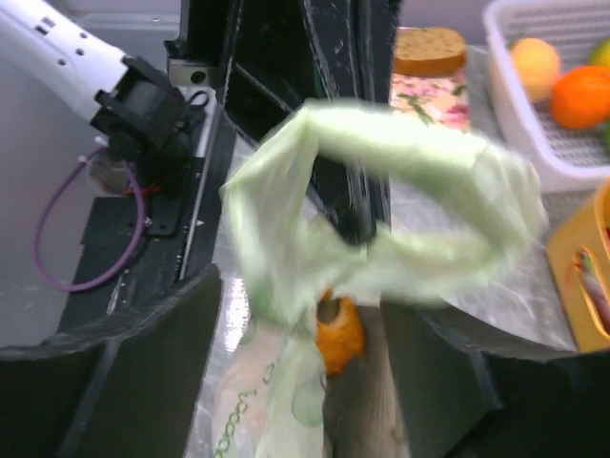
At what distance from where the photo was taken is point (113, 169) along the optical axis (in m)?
0.490

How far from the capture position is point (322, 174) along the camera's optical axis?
131 mm

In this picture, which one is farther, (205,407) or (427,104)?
(427,104)

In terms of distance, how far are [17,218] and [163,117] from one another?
0.836ft

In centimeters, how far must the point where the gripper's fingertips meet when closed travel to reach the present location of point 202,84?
8.7

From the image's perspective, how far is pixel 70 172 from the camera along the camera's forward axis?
493 millimetres

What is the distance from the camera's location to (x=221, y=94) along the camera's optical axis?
0.494 feet

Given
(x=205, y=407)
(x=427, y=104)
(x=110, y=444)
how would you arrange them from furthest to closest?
(x=427, y=104), (x=205, y=407), (x=110, y=444)

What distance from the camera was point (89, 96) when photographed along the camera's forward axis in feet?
1.137

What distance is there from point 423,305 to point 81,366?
0.079 m

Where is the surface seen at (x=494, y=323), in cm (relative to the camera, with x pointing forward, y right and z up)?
(40.7, 19.9, -10.6)

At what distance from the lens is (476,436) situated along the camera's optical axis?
6.6cm

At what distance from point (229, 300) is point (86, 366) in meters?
0.372

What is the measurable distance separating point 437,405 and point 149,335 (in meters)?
0.066

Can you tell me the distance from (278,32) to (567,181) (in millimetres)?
380

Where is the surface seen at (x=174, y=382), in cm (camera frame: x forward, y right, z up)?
(10.0, -3.7, -4.2)

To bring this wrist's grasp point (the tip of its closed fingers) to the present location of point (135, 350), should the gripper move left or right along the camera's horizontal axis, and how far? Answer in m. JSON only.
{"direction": "left", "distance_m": 0.032}

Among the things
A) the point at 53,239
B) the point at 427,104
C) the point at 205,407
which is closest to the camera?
the point at 205,407

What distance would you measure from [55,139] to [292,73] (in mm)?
519

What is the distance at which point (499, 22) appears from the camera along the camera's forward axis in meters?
0.475

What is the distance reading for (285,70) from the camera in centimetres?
13.8

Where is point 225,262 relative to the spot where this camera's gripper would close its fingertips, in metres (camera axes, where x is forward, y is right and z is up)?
(0.295, -0.097, -0.024)

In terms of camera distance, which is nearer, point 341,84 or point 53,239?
point 341,84

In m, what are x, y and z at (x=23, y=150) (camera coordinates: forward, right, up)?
(0.507, -0.396, 0.105)

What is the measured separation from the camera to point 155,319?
9.0 centimetres

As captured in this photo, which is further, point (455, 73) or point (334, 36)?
point (455, 73)

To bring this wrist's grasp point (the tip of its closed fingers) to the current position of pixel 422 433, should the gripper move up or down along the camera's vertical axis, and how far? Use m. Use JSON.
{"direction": "down", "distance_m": 0.032}
